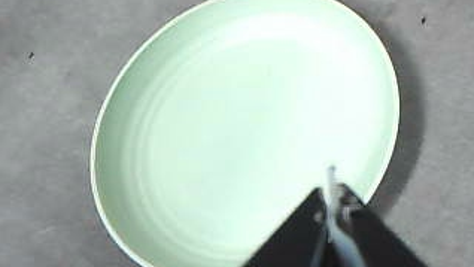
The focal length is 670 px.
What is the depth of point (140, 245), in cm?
39.4
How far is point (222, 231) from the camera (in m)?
0.40
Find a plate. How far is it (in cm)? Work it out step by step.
Pixel: (266, 87)
Edge pixels: (97, 205), (383, 47)
Size in the image = sqrt((383 - 97)**2 + (205 - 47)**2) = 327 px
True size ~ 19.8 cm
Depth = focal length * true size / size in the image = 670 * 19.8 / 327 = 40.6 cm
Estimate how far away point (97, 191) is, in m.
0.41
